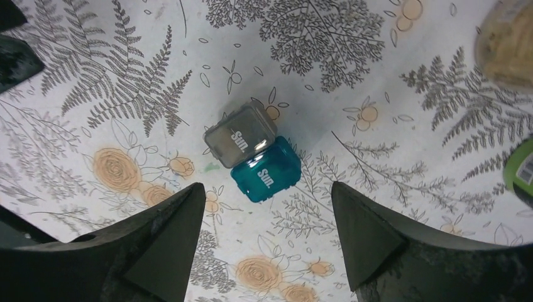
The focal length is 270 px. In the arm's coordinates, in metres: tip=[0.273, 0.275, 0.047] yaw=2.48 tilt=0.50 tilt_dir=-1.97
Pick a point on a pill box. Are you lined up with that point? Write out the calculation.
Pill box: pixel (239, 138)
Going straight down, the gripper lands at: (272, 171)
Gap right in the picture ≈ -0.020 m
Gap up in the picture ≈ 0.020 m
Picture right, in the arm's axes = (cos(yaw), sin(yaw)) = (cos(2.48), sin(2.48)) = (-0.789, 0.614)
Picture up, in the arm's axes = (-sin(yaw), cos(yaw)) = (-0.614, -0.789)
Move = gap right × picture right + gap up × picture up = -0.020 × (-0.789, 0.614) + 0.020 × (-0.614, -0.789) = (0.004, -0.028) m
Target = tip + move = (0.273, 0.275) + (0.004, -0.028) = (0.277, 0.247) m
Length of the move = √(0.004² + (-0.028)²) = 0.028 m
Lined up (within 0.02 m)? 0.028 ≥ 0.02, so no
